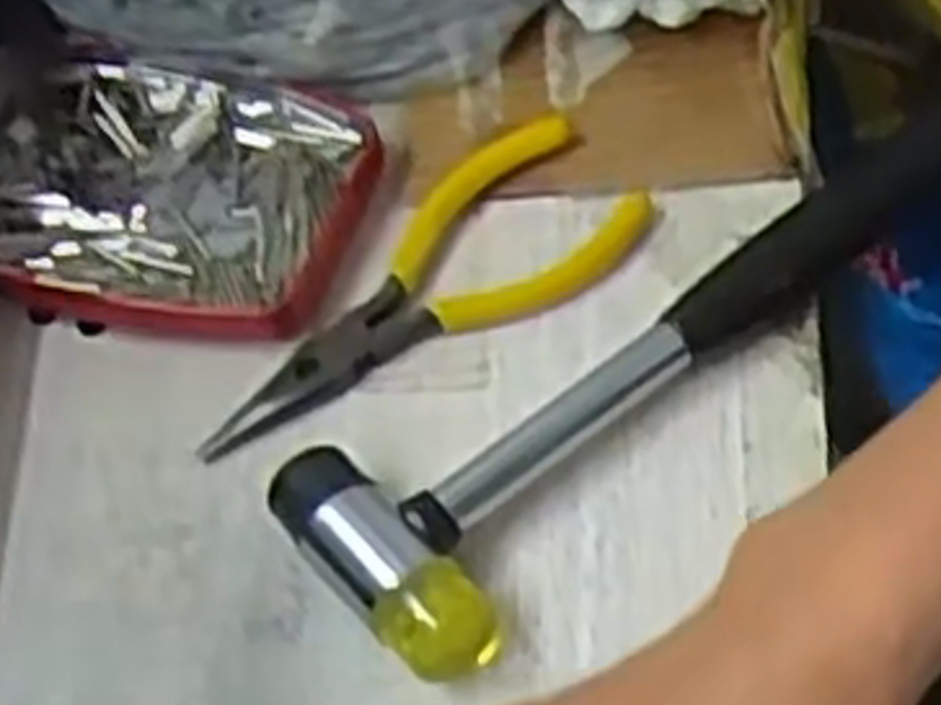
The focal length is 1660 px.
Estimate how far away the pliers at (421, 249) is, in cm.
42.8
